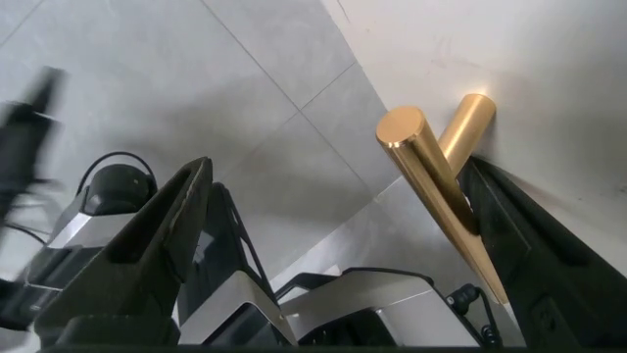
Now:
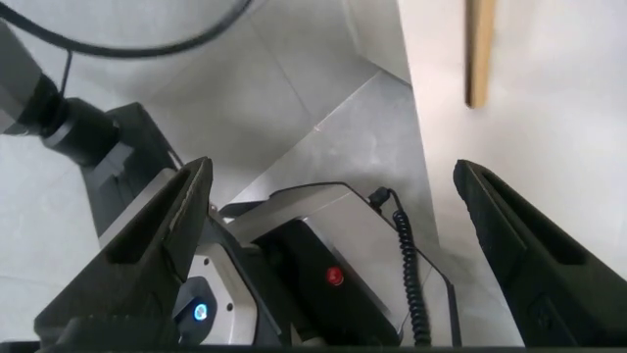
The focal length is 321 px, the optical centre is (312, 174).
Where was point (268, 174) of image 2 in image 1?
[327, 242]
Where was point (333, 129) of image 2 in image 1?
[393, 204]
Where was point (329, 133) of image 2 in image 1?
[389, 208]
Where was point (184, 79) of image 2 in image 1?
[240, 168]
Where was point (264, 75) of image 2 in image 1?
[318, 157]
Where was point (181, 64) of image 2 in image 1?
[236, 156]
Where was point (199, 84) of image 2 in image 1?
[254, 171]
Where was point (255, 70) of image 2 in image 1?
[308, 153]
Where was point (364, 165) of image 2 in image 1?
[424, 252]
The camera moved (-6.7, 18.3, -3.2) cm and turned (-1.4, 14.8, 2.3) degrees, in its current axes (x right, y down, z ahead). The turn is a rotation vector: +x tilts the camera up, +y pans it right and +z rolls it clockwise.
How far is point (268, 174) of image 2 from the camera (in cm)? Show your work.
Match in image 1: (327, 242)
Lens distortion: small
Corrected for the turn = (327, 242) rotated by (1.4, -14.8, -2.3) degrees = (246, 236)
Disparity in y = 236 - 174 = 62 px
Pixels from centre = 236 - 174 = 62 px
Depth = (focal length · move down - pixels from centre · move ahead) / disparity = (321 · 18.3 - 62 · (-3.2)) / 62 = (5874.3 - (-198.4)) / 62 = 6072.7 / 62 = 97.9 cm
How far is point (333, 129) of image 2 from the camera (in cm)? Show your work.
Match in image 1: (393, 204)
Lens distortion: small
Corrected for the turn = (393, 204) rotated by (1.4, -14.8, -2.3) degrees = (309, 194)
Disparity in y = 194 - 129 = 65 px
Pixels from centre = 194 - 174 = 20 px
Depth = (focal length · move down - pixels from centre · move ahead) / disparity = (321 · 18.3 - 20 · (-3.2)) / 65 = (5874.3 - (-64)) / 65 = 5938.3 / 65 = 91.4 cm
